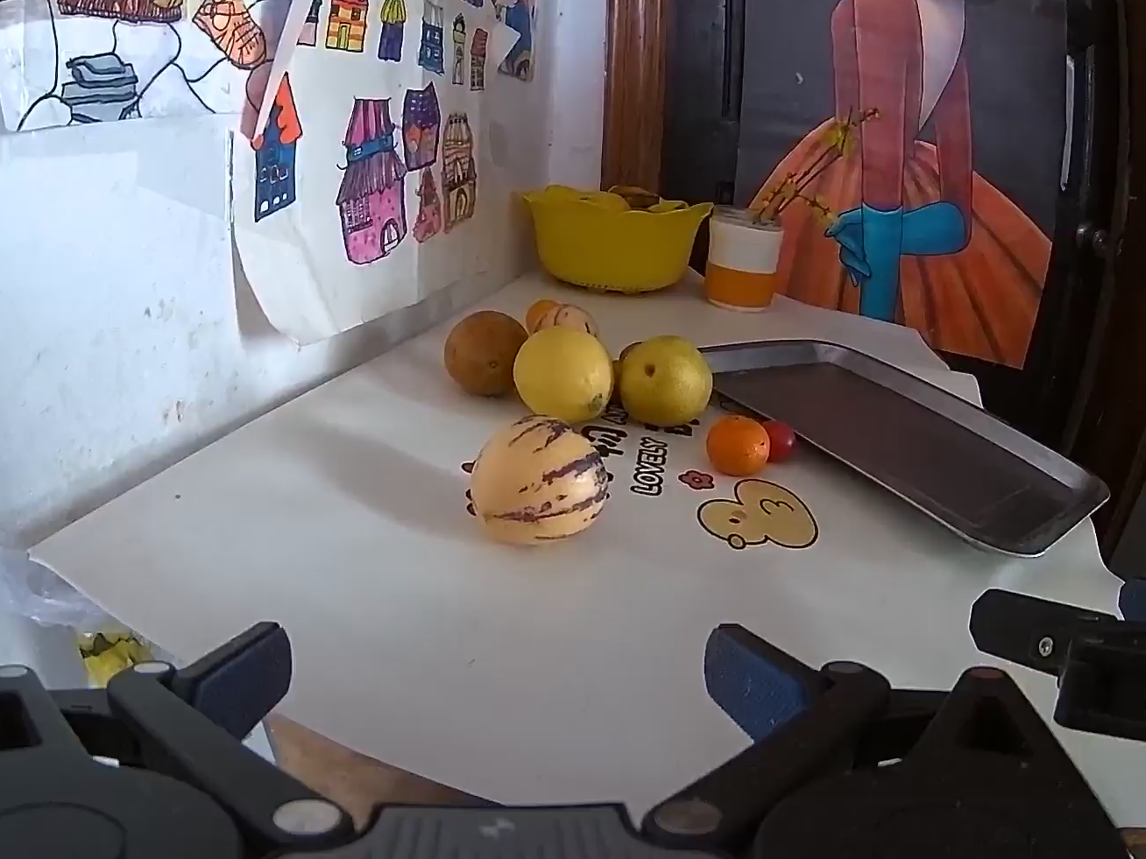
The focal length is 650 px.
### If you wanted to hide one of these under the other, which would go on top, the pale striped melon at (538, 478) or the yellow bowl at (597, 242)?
the yellow bowl

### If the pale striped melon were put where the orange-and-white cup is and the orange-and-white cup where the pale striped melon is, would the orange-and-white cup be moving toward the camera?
yes

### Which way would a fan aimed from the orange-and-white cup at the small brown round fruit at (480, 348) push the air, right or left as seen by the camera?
left

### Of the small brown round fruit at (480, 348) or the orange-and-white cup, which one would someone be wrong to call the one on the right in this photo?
the small brown round fruit

